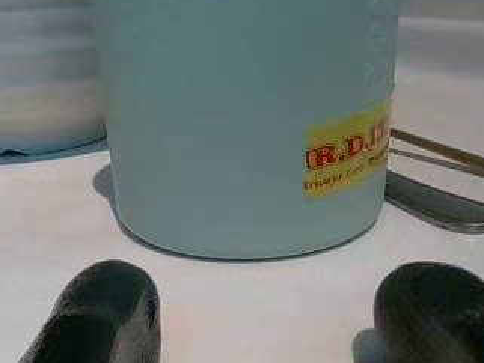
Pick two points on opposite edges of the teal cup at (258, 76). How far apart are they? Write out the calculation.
True size ≈ 7.4 cm
Edge pixels: (101, 76), (392, 76)
Apparent size = 392 - 101 = 291 px
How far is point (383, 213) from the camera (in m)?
0.18
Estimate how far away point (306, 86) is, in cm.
13.7
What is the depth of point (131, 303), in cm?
9.5
